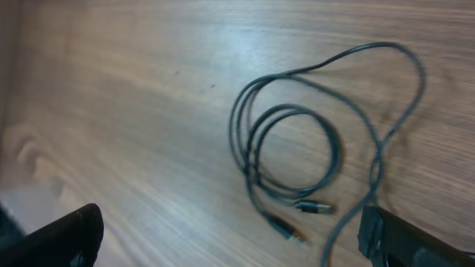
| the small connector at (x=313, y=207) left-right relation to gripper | right |
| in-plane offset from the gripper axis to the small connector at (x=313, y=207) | right by 8 centimeters and down by 12 centimeters |
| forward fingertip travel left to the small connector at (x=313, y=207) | 13 centimeters |
